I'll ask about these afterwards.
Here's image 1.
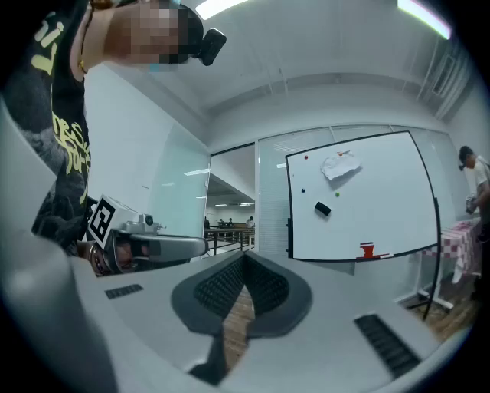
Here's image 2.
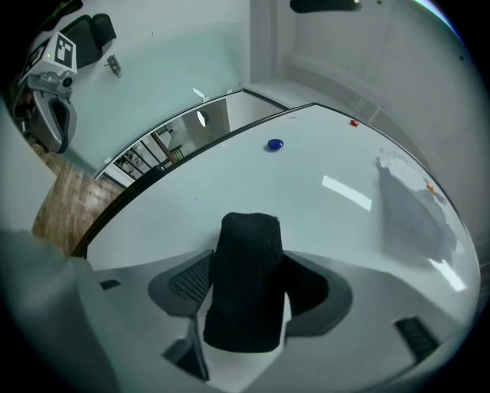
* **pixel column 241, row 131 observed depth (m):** 0.2
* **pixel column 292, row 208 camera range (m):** 0.1
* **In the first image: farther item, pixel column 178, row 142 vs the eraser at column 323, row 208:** pixel column 178, row 142
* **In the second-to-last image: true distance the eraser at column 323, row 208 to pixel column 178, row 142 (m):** 1.9
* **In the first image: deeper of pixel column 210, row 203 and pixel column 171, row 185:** pixel column 210, row 203
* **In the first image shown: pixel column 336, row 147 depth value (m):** 0.8
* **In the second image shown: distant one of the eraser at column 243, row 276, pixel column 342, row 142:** pixel column 342, row 142
